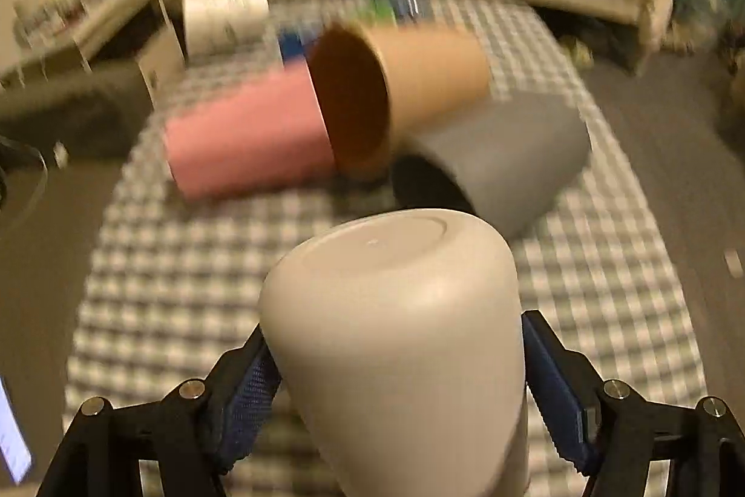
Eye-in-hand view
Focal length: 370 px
Which side edge of the image is the tan paper cup at [418, 65] not nearer to than the pink cup at [260, 135], right or left?
A. left B. right
Answer: A
Suppose a coordinate system puts the grey cup at [499, 163] at a lower x than the pink cup at [260, 135]. Toward which image side, left or right, does x increase?
A. left B. right
Answer: A
